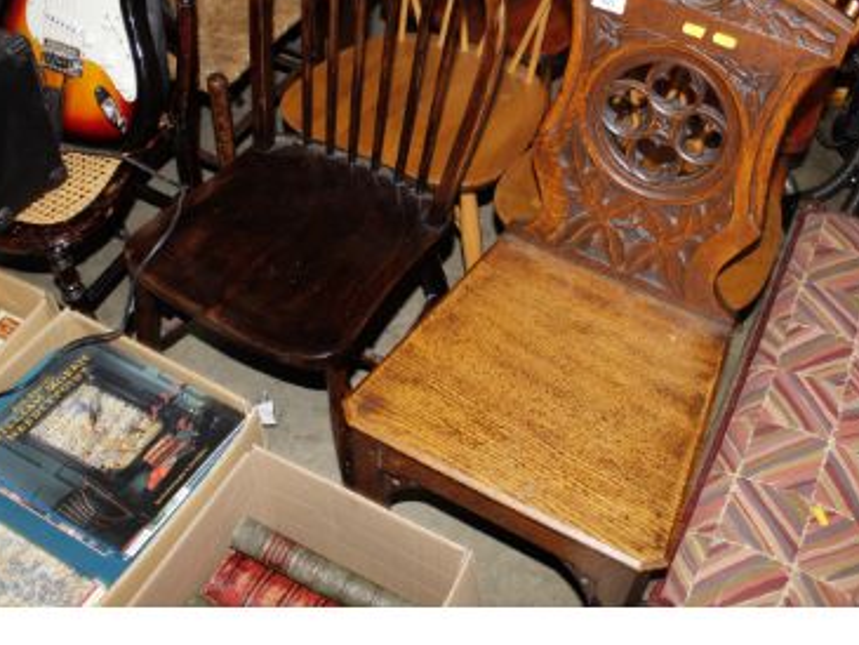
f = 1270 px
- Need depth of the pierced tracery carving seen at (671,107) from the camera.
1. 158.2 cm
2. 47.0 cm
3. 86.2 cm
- 1.
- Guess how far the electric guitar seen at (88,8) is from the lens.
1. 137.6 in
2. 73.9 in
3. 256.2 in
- 2.
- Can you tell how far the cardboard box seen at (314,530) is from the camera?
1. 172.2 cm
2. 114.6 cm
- 1.
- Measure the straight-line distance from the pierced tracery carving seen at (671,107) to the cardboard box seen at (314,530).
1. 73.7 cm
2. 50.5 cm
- 1.
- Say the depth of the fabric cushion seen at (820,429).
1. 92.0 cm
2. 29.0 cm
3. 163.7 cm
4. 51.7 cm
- 3.
